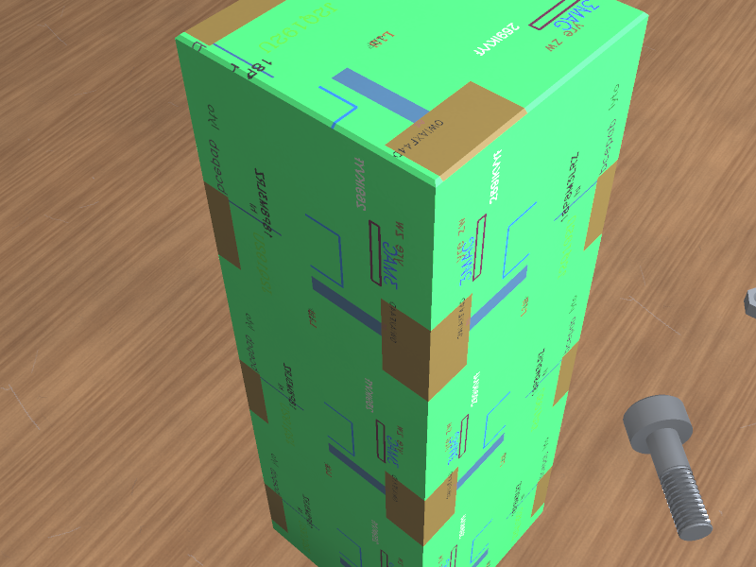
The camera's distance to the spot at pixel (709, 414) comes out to 0.380 m.
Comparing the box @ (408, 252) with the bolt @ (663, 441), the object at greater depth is the bolt.
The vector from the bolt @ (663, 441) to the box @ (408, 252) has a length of 0.203 m.
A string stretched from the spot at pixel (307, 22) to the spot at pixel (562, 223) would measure 0.072 m.
